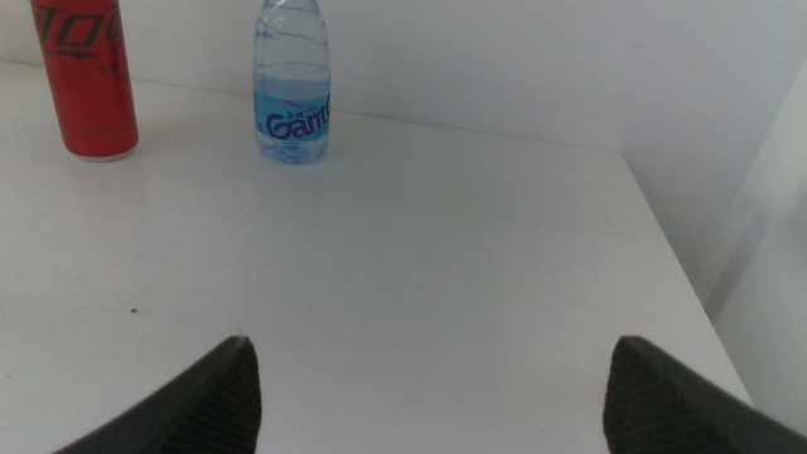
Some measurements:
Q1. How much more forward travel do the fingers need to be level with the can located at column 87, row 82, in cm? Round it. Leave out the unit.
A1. 34

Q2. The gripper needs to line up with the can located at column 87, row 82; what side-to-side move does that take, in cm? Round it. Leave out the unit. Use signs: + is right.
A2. -25

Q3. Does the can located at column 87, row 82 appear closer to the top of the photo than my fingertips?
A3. yes

